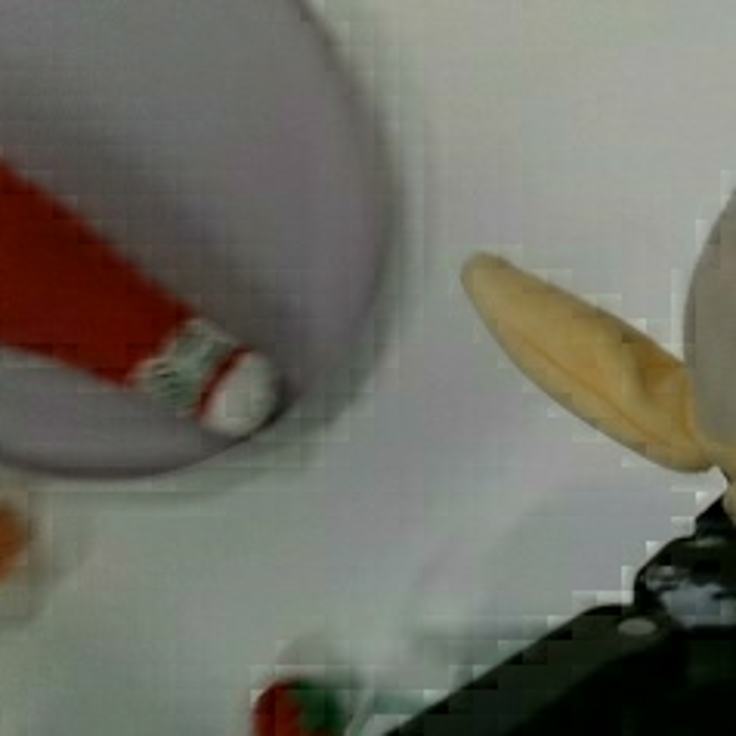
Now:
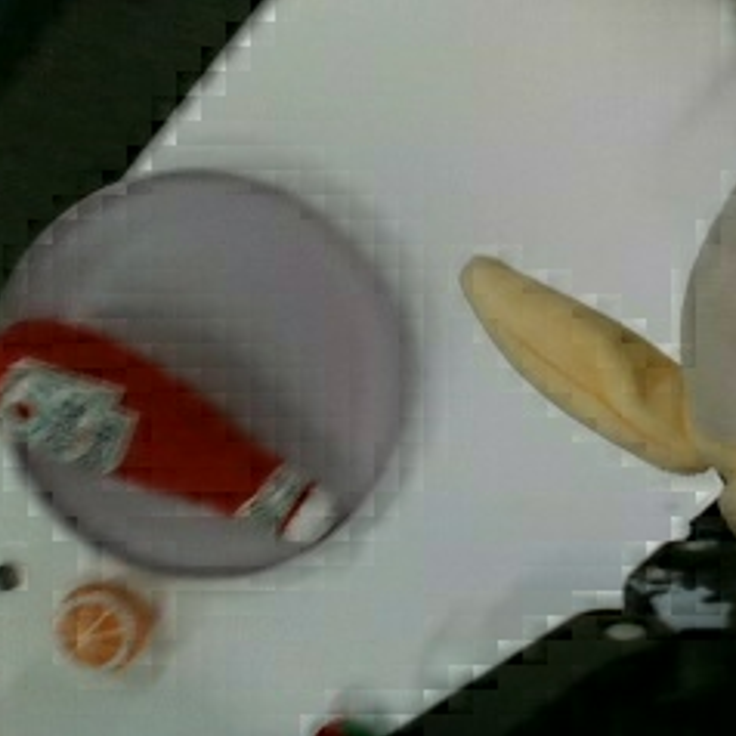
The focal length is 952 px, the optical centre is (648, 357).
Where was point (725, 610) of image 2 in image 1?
on the gripper
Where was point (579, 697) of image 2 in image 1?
on the gripper
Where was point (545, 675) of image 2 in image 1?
on the gripper
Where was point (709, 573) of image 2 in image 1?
on the gripper
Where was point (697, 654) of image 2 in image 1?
on the gripper
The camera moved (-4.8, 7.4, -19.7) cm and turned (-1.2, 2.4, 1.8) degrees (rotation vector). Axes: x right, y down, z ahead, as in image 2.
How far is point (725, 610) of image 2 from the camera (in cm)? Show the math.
In image 1: it moves with the camera, so can't triangulate
Depth by eye ≈ 11.4 cm
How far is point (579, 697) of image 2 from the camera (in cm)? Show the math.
In image 1: it moves with the camera, so can't triangulate
Depth by eye ≈ 9.3 cm
